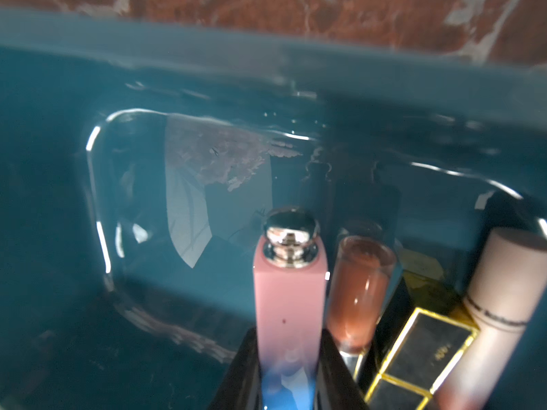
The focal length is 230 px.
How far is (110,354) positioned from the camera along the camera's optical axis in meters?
0.144

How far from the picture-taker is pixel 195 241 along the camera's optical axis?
0.131m

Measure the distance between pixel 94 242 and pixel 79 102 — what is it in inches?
3.00

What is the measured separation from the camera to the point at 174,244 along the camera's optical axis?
13.6 centimetres

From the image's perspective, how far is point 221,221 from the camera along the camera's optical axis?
0.121 metres

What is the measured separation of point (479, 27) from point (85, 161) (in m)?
0.177

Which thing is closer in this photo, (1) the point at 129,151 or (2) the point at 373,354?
(2) the point at 373,354

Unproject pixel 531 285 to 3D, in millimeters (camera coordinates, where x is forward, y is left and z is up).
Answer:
(73, -87, -25)

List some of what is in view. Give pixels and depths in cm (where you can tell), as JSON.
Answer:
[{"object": "clear gloss tube", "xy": [360, 291]}, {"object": "pink lipstick", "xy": [289, 302], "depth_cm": 6.2}, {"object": "black-and-gold case", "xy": [427, 352], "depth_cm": 8.8}, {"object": "pale pink tube", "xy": [502, 305], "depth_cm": 7.8}]

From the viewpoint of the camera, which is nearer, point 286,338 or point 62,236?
point 286,338

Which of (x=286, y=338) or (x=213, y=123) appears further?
(x=213, y=123)

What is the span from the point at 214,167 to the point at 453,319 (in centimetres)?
11.4

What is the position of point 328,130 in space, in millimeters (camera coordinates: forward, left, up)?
(90, -22, 27)

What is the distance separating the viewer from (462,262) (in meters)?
0.092

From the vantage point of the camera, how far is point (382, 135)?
8.3 centimetres

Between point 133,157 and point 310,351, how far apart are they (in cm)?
11.8

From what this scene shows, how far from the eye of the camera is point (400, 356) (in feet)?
0.303

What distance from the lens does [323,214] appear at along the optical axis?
0.103 metres
